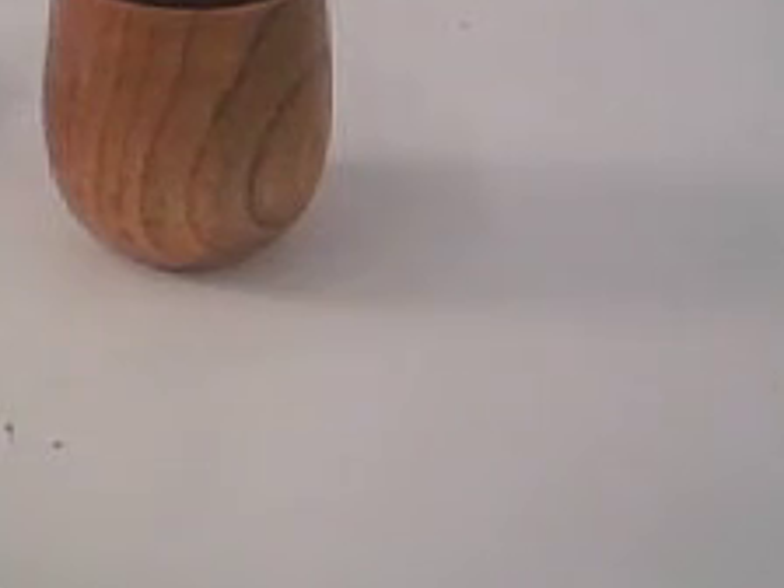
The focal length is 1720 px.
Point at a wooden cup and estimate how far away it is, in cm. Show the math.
Location: (187, 85)
Opposite edges: (43, 87), (330, 87)
Apparent span = 330 - 43 = 287 px
True span ~ 7.3 cm
Distance from the camera = focal length * true span / apparent span = 1720 * 7.3 / 287 = 43.7 cm
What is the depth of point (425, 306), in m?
0.451
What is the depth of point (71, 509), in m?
0.383
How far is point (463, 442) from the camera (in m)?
0.405
